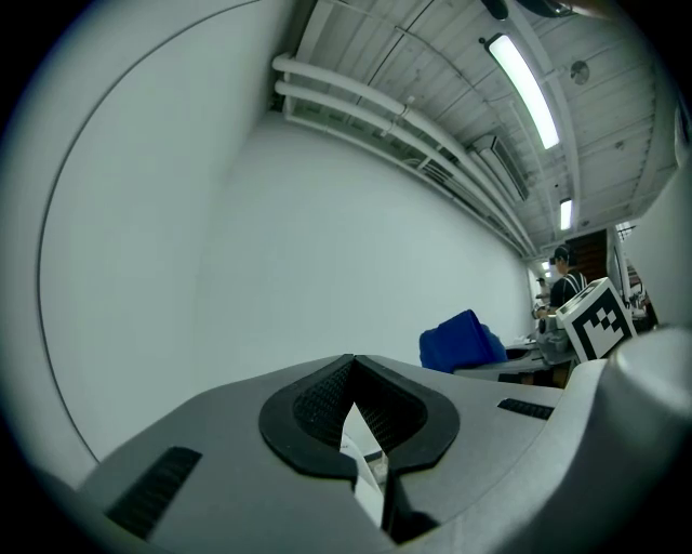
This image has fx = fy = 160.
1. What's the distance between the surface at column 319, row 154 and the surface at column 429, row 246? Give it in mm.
Roughly 1278 millimetres
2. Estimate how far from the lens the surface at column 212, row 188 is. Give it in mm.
Roughly 659 millimetres
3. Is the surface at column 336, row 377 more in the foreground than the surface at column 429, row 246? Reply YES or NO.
YES
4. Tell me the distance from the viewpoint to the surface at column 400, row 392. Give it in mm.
Roughly 64 millimetres
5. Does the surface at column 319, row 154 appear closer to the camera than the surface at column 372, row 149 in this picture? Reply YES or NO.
YES
